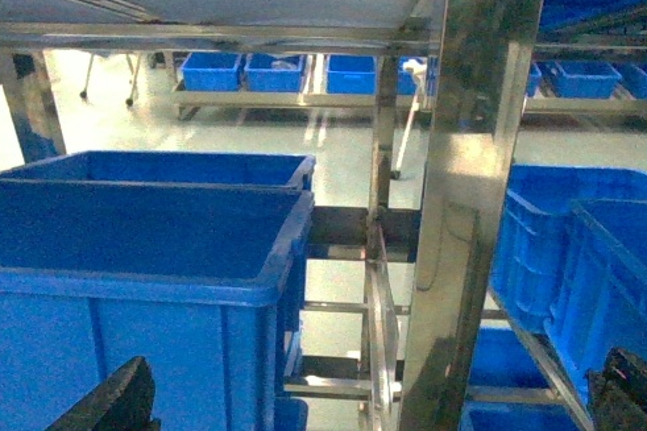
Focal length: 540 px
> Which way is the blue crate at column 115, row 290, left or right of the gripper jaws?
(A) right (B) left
B
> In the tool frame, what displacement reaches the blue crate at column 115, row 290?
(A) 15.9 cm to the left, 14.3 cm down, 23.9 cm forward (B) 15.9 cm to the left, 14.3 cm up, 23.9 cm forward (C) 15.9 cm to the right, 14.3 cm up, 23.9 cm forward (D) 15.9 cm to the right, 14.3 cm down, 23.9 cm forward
A
